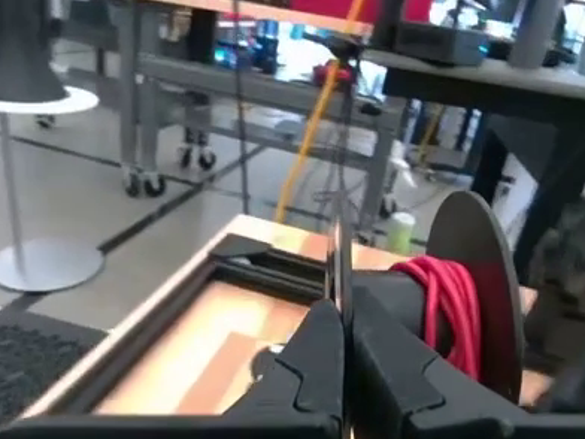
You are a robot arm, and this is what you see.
camera range to the spot at pixel x=30, y=378 - 23 inches
the reel at x=464, y=287 distance from lens - 4 inches
the spot at pixel x=406, y=235 observed depth - 88 inches
distance the reel at x=464, y=287 to the spot at pixel x=406, y=235 - 86 inches
